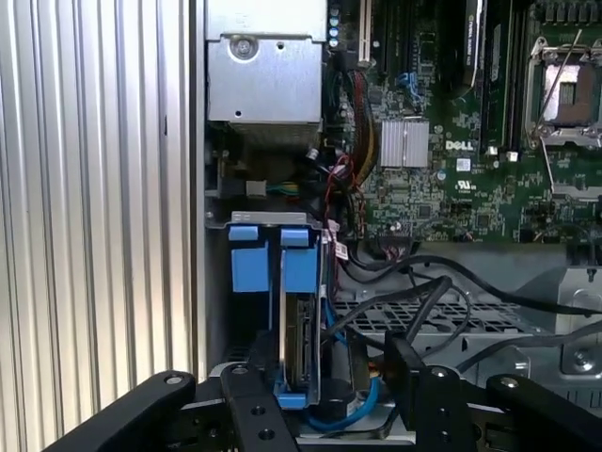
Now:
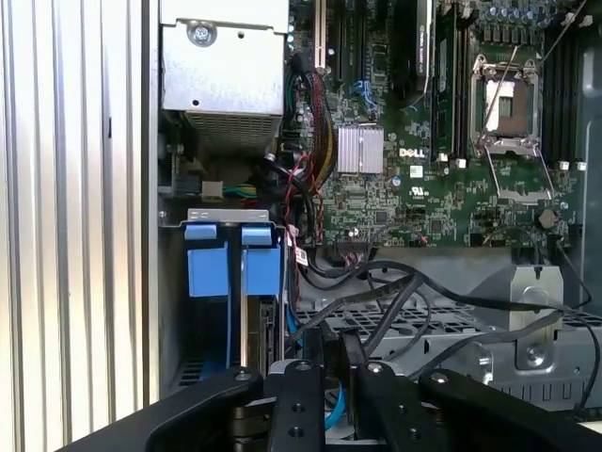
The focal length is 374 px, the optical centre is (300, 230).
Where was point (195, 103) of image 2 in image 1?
[237, 113]
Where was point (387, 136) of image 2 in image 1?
[432, 128]
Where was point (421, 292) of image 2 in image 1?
[462, 290]
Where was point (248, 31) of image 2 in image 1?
[288, 42]
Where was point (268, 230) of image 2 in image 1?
[306, 231]
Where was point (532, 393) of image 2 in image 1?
[578, 398]
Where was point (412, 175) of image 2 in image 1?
[459, 168]
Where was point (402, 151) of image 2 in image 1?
[448, 143]
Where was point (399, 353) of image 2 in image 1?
[435, 350]
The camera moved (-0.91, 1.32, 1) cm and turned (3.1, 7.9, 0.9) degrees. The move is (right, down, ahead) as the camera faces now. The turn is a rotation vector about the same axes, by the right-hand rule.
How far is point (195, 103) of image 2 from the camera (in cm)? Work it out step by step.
Match in image 1: (237, 113)
Lens distortion: small
Without the rotation = (237, 113) rotated by (-3.1, -7.9, -0.9) degrees = (182, 133)
Shift in y = 133 - 103 = 30 px
Pixels from centre = 133 - 230 = -97 px
Depth = (focal length × move down - pixels from centre × move ahead) / shift = (374 × 1.32 - (-97) × 1) / 30 = (493.68 - (-97)) / 30 = 590.68 / 30 = 19.7 cm
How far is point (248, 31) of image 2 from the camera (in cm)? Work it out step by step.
Match in image 1: (288, 42)
Lens distortion: small
Without the rotation = (288, 42) rotated by (-3.1, -7.9, -0.9) degrees = (234, 65)
Shift in y = 65 - 31 = 34 px
Pixels from centre = 65 - 230 = -165 px
Depth = (focal length × move down - pixels from centre × move ahead) / shift = (374 × 1.32 - (-165) × 1) / 34 = (493.68 - (-165)) / 34 = 658.68 / 34 = 19.4 cm
